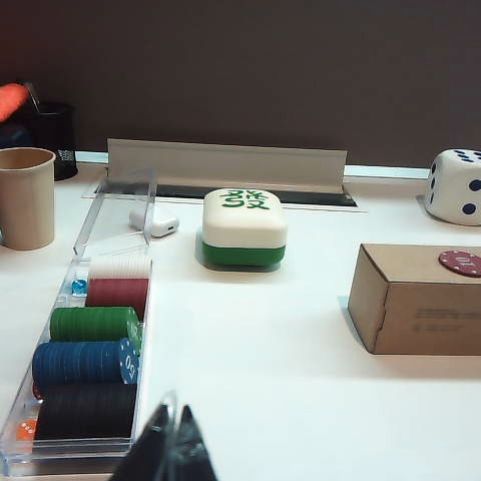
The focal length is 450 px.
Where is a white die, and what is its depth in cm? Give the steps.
Pixel: (467, 182)
Edges: (460, 224), (475, 151)
Size in pixels = √((475 − 460)² + (224 − 151)²) = 75 px
Actual size ≈ 10.0 cm
Depth = focal length × actual size ÷ size in pixels = 450 × 10.0 ÷ 75 = 60.0 cm
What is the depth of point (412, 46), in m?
0.658
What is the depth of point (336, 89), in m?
0.690
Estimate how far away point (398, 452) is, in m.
0.282
